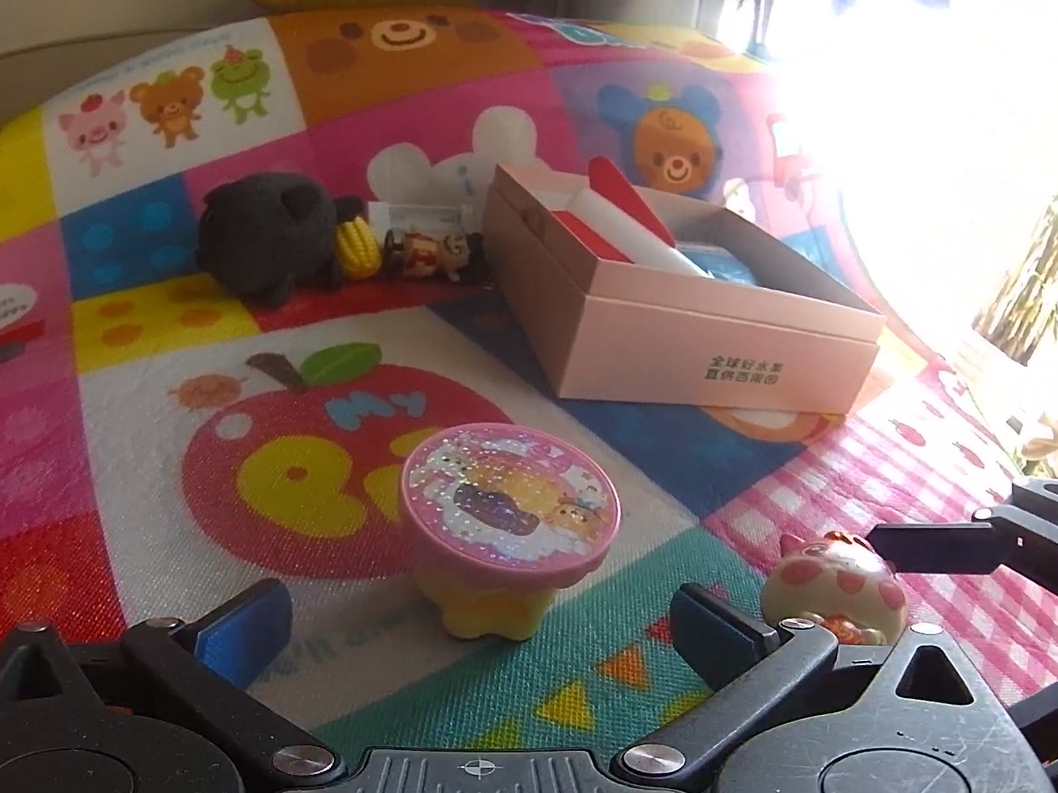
1. How wide is the pink-topped yellow stamp toy seen at <508, 512> where the fingers would close on it? (in cm) Number only.
5.0
2. Camera-to-black plush seen at <266, 231> range? (in cm) Number only.
28.0
3. Given the pink box and the pink-topped yellow stamp toy seen at <508, 512>, return the one closer to the camera.
pink-topped yellow stamp toy
